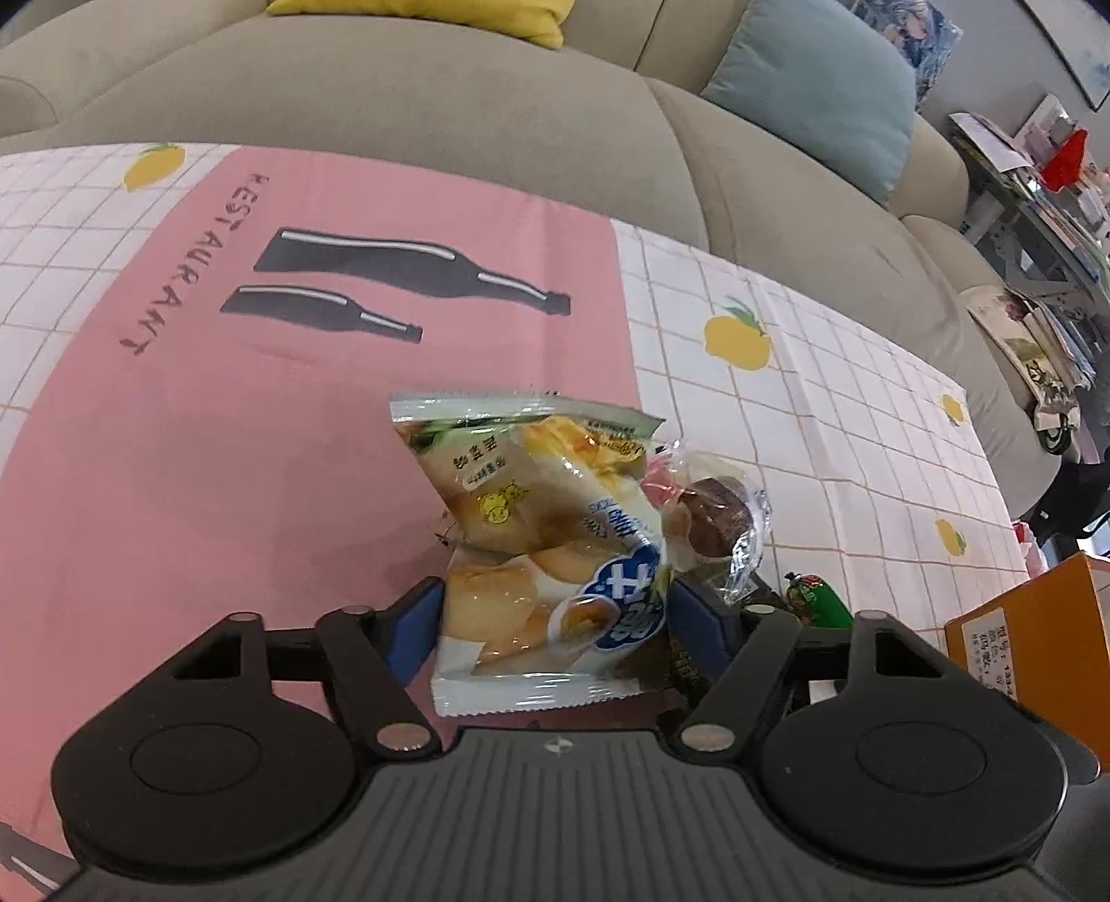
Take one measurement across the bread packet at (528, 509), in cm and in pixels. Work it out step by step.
Real size ~ 9.0 cm
Opposite edges: (525, 396), (535, 709)
Apparent size = sqrt((535 - 525)**2 + (709 - 396)**2) = 313 px
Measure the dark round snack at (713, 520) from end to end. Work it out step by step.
Real size ~ 3.1 cm
Opposite edges: (683, 490), (735, 542)
Apparent size = sqrt((735 - 683)**2 + (542 - 490)**2) = 74 px
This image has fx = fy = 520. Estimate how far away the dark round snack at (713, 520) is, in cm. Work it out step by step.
Distance = focal length * real size / apparent size = 520 * 3.1 / 74 = 21.8 cm
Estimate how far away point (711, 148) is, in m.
0.560
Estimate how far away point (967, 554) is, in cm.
31.5
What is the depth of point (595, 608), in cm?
13.4
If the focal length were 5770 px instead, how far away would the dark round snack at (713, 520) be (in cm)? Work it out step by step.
Distance = focal length * real size / apparent size = 5770 * 3.1 / 74 = 241.7 cm
